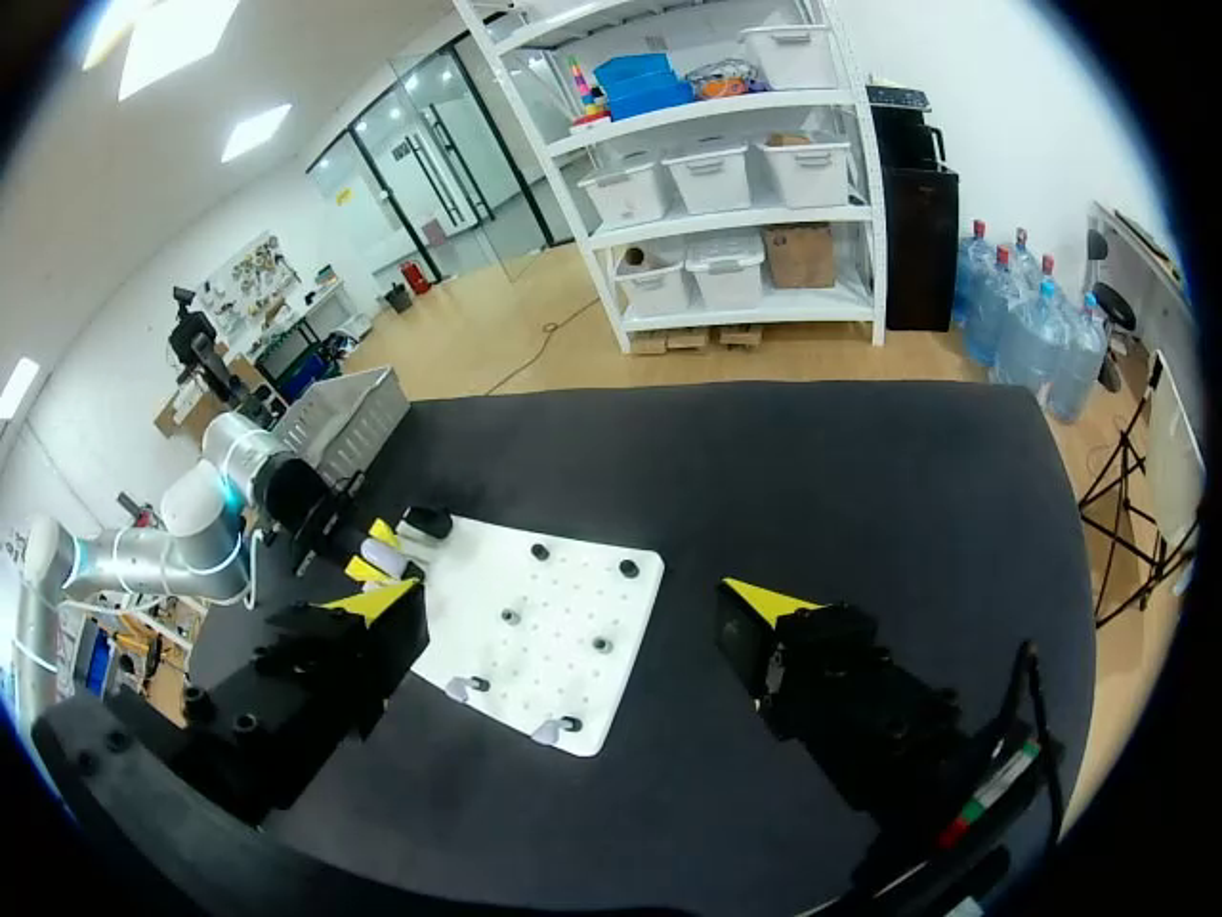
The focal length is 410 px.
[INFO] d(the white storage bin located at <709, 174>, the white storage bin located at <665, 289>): 53.0 centimetres.
